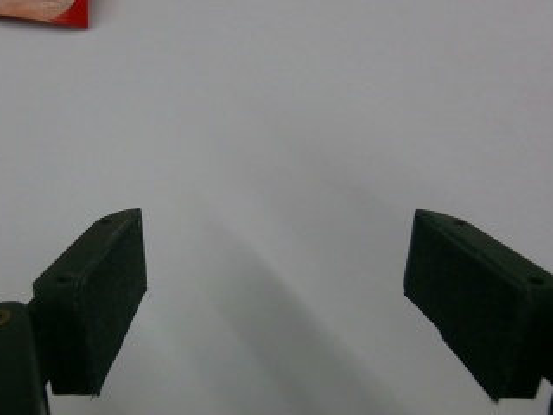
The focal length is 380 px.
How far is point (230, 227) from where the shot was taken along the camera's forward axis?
0.529 feet

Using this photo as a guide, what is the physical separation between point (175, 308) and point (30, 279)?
0.057 metres

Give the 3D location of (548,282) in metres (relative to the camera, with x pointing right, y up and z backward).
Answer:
(0.047, -0.013, -0.070)

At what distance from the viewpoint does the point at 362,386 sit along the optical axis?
0.457 ft

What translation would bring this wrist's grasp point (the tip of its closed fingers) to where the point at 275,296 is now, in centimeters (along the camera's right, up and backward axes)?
(0.1, -2.9, -3.7)

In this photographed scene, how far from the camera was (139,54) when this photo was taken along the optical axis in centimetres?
20.4

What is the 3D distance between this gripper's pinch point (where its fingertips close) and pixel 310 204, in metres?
0.064

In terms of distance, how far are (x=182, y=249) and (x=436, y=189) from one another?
127mm

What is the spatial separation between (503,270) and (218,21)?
0.216 meters

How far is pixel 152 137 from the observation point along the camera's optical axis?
17.7 centimetres

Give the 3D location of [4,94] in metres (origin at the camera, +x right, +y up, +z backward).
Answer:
(-0.135, 0.056, -0.174)

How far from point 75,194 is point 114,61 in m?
0.086

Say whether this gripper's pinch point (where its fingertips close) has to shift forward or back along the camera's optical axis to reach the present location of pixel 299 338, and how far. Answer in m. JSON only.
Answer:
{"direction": "forward", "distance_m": 0.031}

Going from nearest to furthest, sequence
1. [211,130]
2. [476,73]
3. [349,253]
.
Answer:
[349,253]
[211,130]
[476,73]

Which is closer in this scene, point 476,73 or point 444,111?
point 444,111

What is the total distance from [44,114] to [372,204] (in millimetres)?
164

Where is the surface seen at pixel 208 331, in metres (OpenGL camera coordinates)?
(-0.026, -0.046, -0.138)

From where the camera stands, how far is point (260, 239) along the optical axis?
0.529 feet

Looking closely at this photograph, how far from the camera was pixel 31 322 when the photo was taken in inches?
2.38

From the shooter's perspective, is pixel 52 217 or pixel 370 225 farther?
pixel 370 225

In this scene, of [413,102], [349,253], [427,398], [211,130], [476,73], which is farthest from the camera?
[476,73]

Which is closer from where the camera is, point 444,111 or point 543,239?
point 543,239

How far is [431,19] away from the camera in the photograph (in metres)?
0.268

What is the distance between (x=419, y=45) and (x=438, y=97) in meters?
0.046

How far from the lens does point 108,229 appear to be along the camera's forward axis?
0.081 metres

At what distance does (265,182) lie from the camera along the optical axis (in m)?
0.176

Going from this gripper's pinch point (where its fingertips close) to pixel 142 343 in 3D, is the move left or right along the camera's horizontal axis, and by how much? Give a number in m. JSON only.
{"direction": "left", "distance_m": 0.047}
